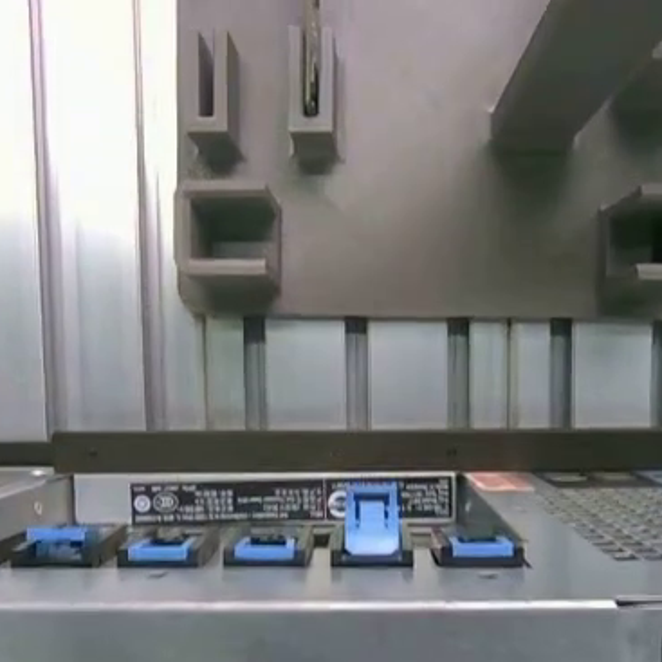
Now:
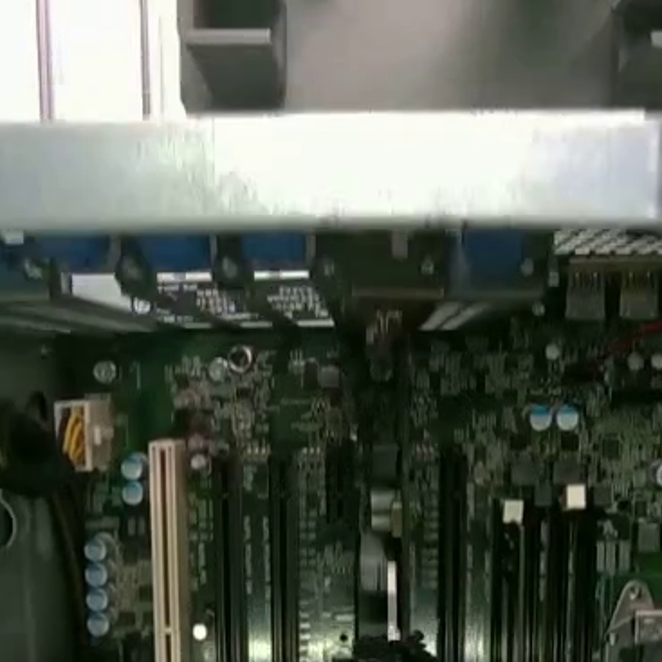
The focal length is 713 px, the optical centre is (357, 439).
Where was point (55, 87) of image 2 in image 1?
[56, 285]
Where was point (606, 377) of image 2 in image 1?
hidden
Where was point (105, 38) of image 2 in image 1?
[105, 238]
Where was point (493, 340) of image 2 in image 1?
hidden
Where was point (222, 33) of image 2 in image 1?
[219, 265]
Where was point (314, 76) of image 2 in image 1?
[309, 277]
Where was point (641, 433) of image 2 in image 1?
hidden
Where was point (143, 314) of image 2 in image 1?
hidden
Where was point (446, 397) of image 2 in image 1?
hidden
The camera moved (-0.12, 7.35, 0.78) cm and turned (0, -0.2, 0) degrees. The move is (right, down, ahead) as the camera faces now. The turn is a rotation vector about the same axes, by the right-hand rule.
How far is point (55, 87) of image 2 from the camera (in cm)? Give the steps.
In image 1: (56, 285)
Lens distortion: small
Corrected for the turn = (56, 285) rotated by (0, 0.2, 0) degrees = (59, 285)
Parallax in y = 285 - 87 = 198 px
Pixels from centre = 285 - 439 = -154 px
Depth = (focal length × move down - pixels from centre × move ahead) / parallax = (713 × 7.35 - (-154) × 0.78) / 198 = (5240.55 - (-120.12)) / 198 = 5360.67 / 198 = 27.1 cm
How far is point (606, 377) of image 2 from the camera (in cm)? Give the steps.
In image 1: hidden, so can't triangulate
Depth ≈ 25.3 cm
